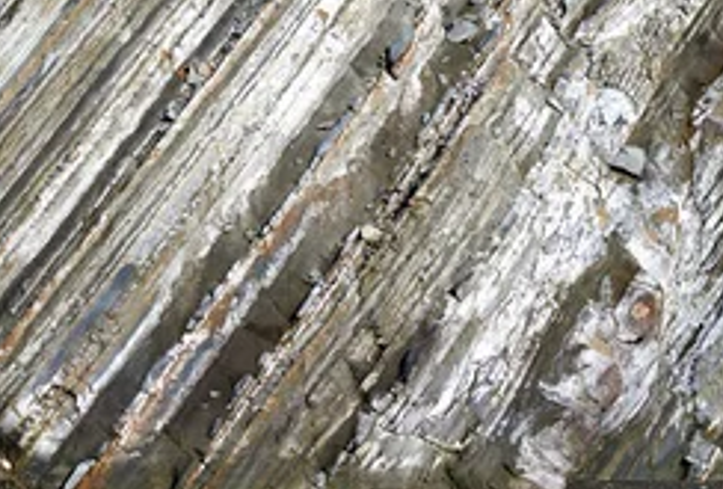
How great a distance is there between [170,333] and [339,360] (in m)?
1.03

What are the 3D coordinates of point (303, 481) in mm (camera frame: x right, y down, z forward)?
(-342, 1406, 10802)

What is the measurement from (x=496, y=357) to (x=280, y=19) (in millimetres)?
2621

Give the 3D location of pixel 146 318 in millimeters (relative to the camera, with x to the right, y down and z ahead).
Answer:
(-1298, 445, 10962)

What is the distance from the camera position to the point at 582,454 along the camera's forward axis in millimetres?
11370

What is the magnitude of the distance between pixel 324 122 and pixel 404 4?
3.48 feet

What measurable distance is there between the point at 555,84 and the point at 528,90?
203 millimetres

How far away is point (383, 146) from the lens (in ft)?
38.0

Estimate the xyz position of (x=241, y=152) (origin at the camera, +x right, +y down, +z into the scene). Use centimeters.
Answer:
(-76, -58, 1139)

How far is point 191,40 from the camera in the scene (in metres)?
11.6

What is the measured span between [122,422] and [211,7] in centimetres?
284

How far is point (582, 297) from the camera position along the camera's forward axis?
11.5 meters

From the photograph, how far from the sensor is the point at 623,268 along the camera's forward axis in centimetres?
1159

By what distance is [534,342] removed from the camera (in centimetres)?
1137

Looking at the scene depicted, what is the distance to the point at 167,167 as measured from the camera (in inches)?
443

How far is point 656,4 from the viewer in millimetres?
12292

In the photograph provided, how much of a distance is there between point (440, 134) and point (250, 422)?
7.45ft

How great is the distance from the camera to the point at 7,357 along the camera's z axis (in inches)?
427
